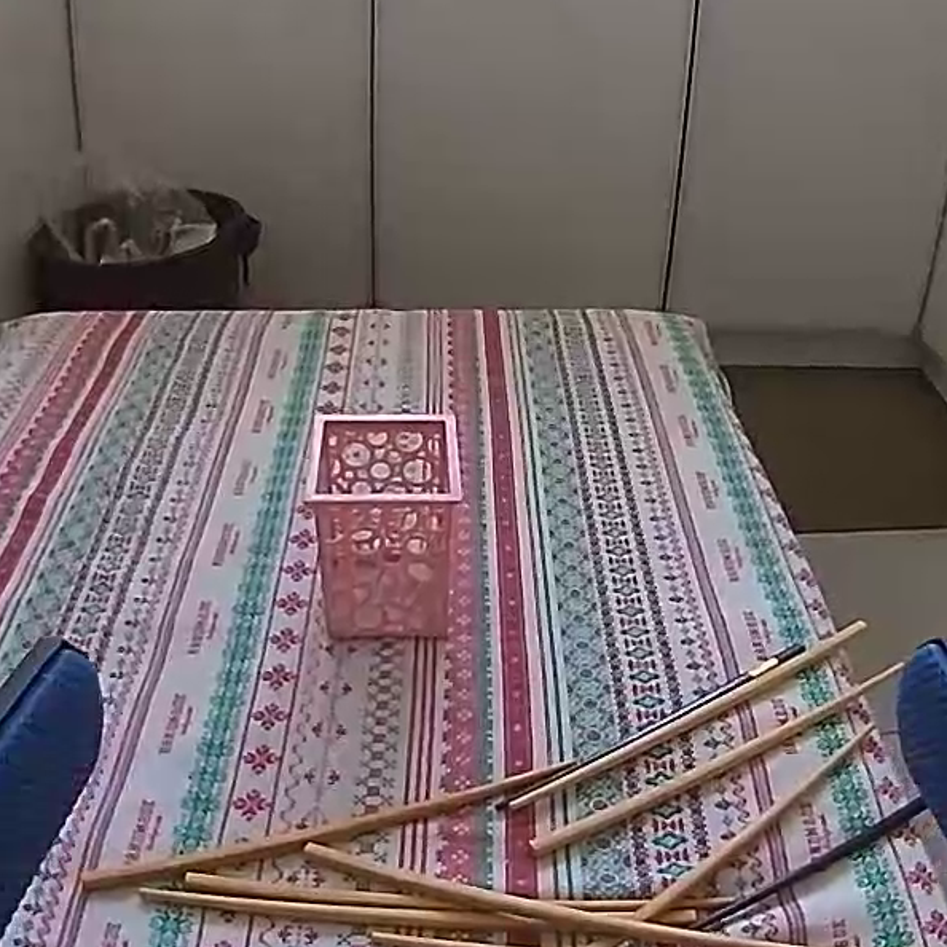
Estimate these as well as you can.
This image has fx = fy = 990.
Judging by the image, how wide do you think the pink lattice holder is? 7.0 cm
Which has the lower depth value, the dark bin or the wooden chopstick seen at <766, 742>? the wooden chopstick
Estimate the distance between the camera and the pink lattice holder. 49.5 cm
